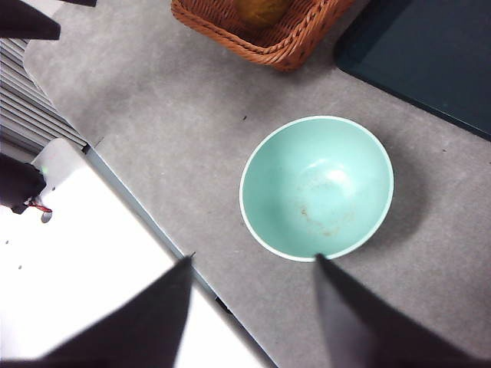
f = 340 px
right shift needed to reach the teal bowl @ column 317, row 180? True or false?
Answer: True
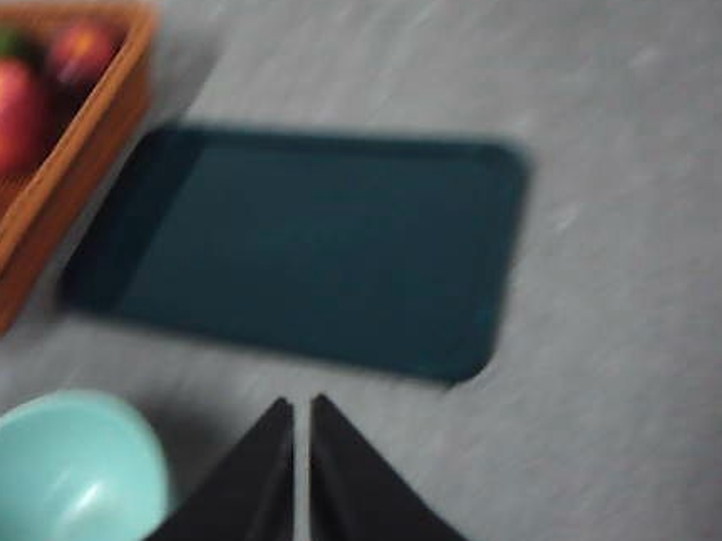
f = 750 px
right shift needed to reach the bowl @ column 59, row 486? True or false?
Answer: False
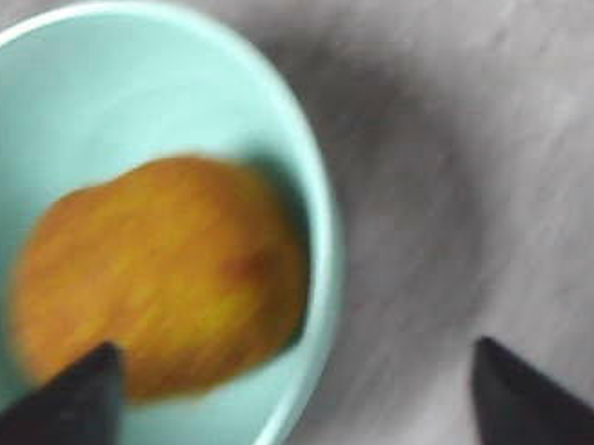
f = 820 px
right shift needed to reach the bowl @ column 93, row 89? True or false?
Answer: False
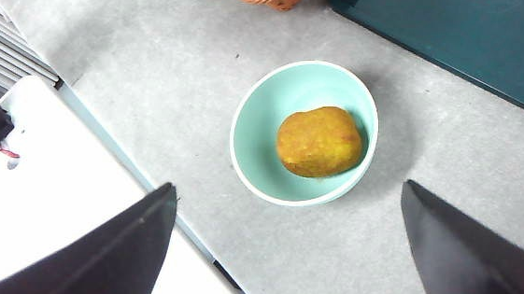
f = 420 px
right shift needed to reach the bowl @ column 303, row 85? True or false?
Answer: True
